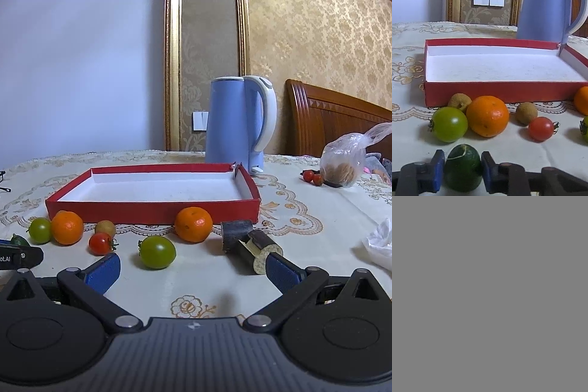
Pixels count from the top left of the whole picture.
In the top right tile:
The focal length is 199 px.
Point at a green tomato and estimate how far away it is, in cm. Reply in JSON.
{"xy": [449, 124], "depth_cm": 18.2}
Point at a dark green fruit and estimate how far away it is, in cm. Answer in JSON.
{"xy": [463, 174], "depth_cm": 13.2}
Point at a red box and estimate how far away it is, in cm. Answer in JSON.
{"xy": [517, 93], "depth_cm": 24.7}
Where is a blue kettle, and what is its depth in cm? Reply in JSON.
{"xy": [549, 5], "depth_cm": 41.6}
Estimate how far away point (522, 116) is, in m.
0.21
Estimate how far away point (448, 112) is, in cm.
18.7
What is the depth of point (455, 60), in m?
0.37
